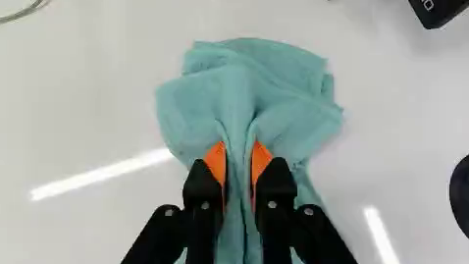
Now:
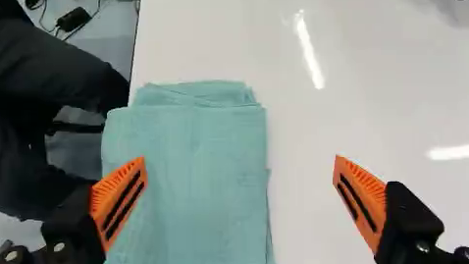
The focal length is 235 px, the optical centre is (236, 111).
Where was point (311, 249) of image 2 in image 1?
out of view
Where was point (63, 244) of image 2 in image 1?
on the gripper
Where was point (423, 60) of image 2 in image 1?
[373, 140]
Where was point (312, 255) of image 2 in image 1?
out of view
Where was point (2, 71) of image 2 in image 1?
out of view
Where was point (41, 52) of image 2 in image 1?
out of view
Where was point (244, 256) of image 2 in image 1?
out of view
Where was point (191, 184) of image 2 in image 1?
out of view
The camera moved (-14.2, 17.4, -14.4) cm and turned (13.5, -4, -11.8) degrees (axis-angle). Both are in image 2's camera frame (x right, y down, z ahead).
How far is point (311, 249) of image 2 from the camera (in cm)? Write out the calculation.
In image 1: out of view, so can't triangulate
Depth ≈ 22.3 cm
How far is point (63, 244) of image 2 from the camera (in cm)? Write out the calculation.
In image 1: it moves with the camera, so can't triangulate
Depth ≈ 10.2 cm
